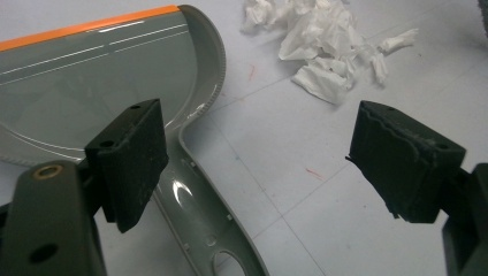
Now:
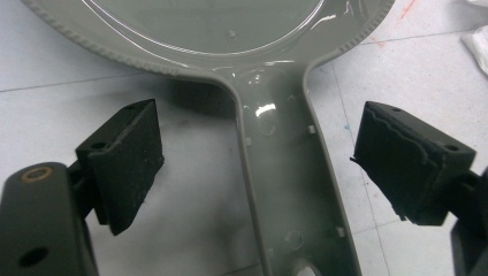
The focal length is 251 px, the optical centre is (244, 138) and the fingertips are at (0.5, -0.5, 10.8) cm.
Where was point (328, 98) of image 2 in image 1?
[218, 143]
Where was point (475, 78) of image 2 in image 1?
[310, 99]
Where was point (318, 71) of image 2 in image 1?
[204, 129]
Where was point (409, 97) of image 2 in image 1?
[272, 124]
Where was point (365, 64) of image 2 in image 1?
[236, 115]
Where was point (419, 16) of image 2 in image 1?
[260, 76]
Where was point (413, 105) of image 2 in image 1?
[277, 128]
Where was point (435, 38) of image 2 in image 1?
[275, 85]
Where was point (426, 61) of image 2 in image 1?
[275, 99]
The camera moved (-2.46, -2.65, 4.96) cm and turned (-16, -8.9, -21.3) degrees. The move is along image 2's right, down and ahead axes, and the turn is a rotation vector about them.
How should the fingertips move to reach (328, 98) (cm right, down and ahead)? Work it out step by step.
Match in image 1: (218, 143)
Lens distortion: small
With the camera's turn undone = (218, 143) rotated by (16, 8.9, 21.3) degrees = (269, 70)
Shift in x = 269 - 328 = -59 px
Pixels from centre = 269 - 244 = 25 px
Depth = (focal length * move right - pixels from centre * move ahead) / shift = (251 * (-2.46) - 25 * 4.96) / (-59) = (-617.46 - 124) / (-59) = -741.46 / (-59) = 12.6 cm
Right of the camera = (x - centre x) * depth / focal length = (328 - 244) * 12.6 / 251 = 4.2 cm
Down from the camera = (y - centre y) * depth / focal length = (98 - 138) * 12.6 / 251 = -2.0 cm
Offset = (right, down, depth) - fingertips = (4.2, -2.0, 12.6) - (0.5, -0.5, 10.8) = (3.7, -1.5, 1.8) cm
Would closing now pinch that exact spot? no
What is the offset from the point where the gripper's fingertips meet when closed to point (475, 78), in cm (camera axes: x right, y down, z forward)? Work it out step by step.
Match in image 1: (310, 99)
Lens distortion: small
With the camera's turn undone = (310, 99) rotated by (16, 8.9, 21.3) degrees = (385, 58)
Shift in x = 385 - 475 = -90 px
Pixels from centre = 385 - 244 = 141 px
Depth = (focal length * move right - pixels from centre * move ahead) / shift = (251 * (-2.46) - 141 * 4.96) / (-90) = (-617.46 - 699.36) / (-90) = -1316.82 / (-90) = 14.6 cm
Right of the camera: about 13.6 cm
Down from the camera: about -3.5 cm
Offset = (right, down, depth) - fingertips = (13.6, -3.5, 14.6) - (0.5, -0.5, 10.8) = (13.1, -3.0, 3.8) cm
Would closing now pinch that exact spot? no
